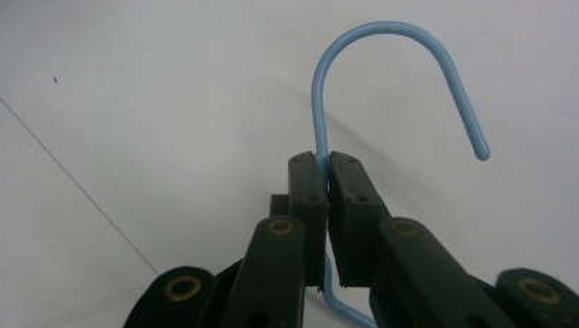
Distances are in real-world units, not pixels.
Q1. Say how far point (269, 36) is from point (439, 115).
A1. Approximately 106 millimeters.

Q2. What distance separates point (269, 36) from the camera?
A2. Approximately 177 millimeters.

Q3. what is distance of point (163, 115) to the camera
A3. Approximately 164 millimeters.

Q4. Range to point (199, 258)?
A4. Approximately 145 millimeters.

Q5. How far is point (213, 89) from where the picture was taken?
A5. Approximately 168 millimeters.

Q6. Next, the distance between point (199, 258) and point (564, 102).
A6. Approximately 212 millimeters.

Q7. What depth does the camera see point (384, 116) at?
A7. Approximately 165 millimeters.

